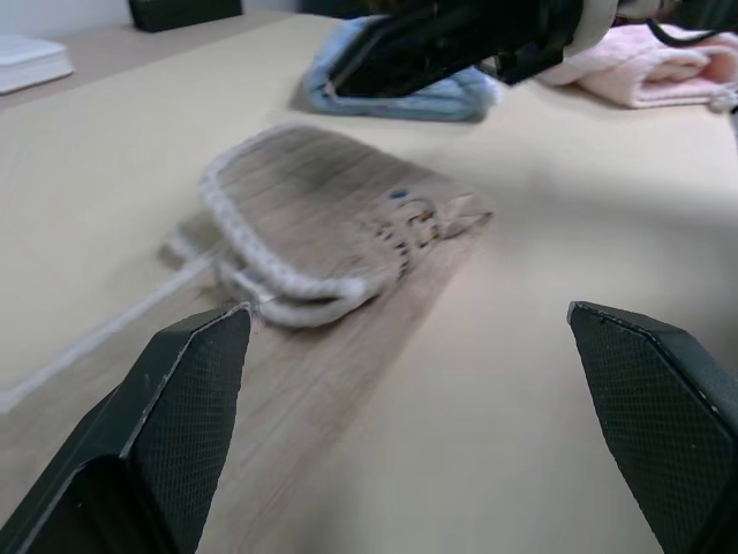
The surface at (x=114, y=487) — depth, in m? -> 0.056 m
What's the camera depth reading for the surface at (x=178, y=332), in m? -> 0.075 m
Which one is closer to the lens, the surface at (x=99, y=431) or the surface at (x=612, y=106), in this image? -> the surface at (x=99, y=431)
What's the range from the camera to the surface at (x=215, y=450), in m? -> 0.078 m
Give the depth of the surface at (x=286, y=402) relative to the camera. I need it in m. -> 0.169 m
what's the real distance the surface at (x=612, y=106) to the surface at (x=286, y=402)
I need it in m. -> 0.438 m
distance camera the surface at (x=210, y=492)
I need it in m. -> 0.076 m
